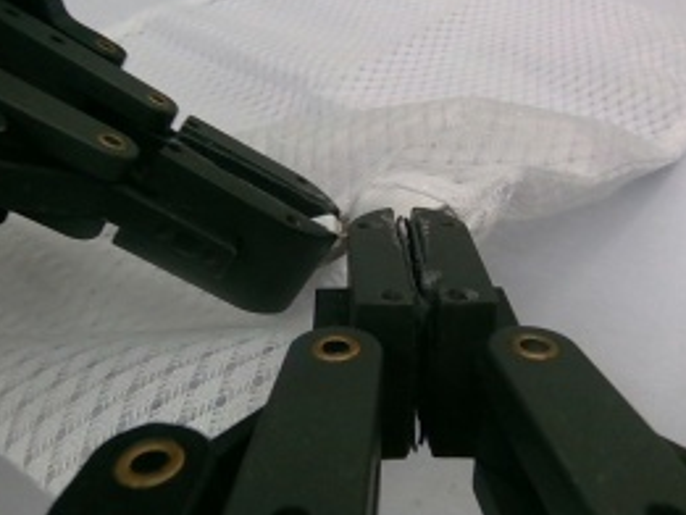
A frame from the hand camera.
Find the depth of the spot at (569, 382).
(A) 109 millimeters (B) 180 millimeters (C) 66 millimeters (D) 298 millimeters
C

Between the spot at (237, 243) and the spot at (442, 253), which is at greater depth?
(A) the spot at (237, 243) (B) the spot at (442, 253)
A

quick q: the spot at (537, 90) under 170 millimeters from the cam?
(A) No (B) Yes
A

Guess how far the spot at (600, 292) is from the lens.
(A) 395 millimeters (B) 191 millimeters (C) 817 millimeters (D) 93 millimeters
B

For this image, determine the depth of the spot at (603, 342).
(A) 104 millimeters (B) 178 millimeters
B

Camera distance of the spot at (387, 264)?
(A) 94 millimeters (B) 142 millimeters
A

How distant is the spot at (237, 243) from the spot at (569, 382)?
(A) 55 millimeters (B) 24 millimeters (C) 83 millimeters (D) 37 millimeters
C

